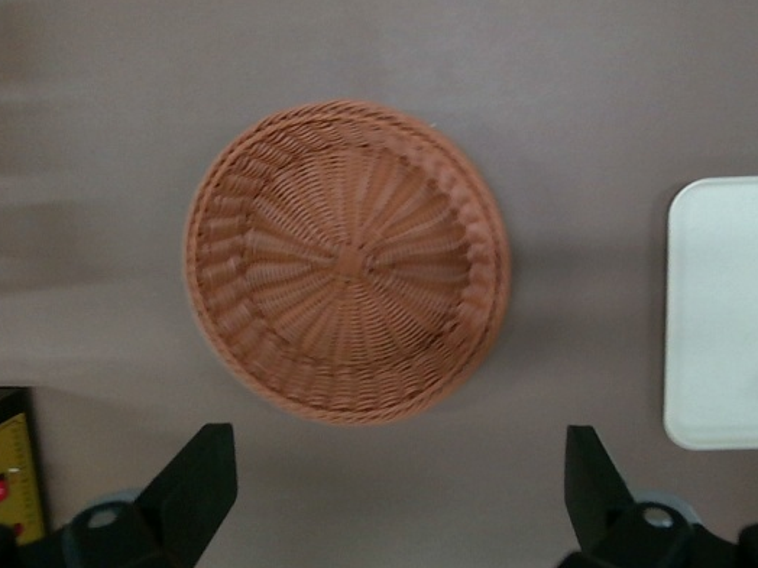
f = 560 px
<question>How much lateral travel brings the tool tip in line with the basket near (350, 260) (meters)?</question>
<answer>Estimate: 0.077 meters left.</answer>
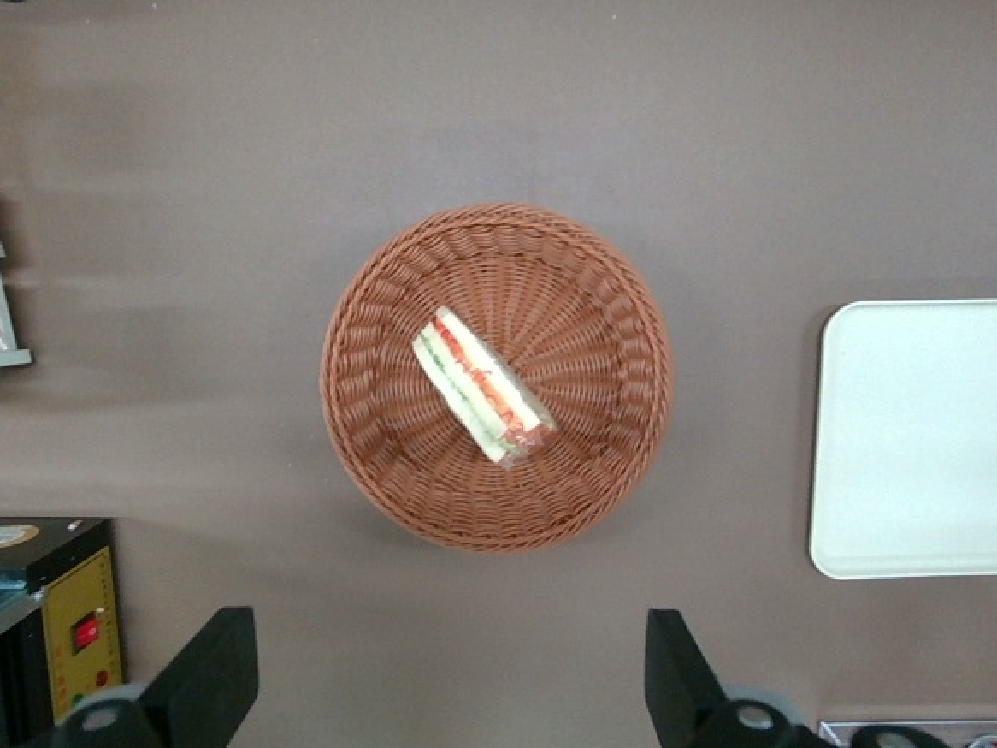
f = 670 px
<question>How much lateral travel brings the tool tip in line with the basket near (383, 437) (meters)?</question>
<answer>Estimate: 0.095 meters left.</answer>
